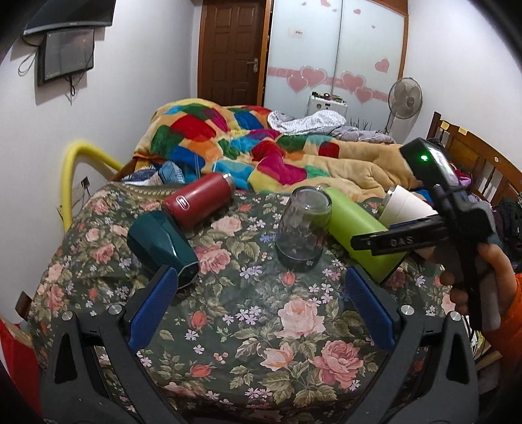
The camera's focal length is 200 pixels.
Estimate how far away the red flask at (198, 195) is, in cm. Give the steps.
Physical size: about 5.8 cm
Endpoints: (190, 183), (211, 214)
Size in the image = sqrt((211 - 190)^2 + (214 - 183)^2) = 37 px
Distance = focal length * physical size / size in the image = 200 * 5.8 / 37 = 31.4 cm
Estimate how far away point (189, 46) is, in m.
1.858
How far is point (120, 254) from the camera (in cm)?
28.7
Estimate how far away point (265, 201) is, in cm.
36.4
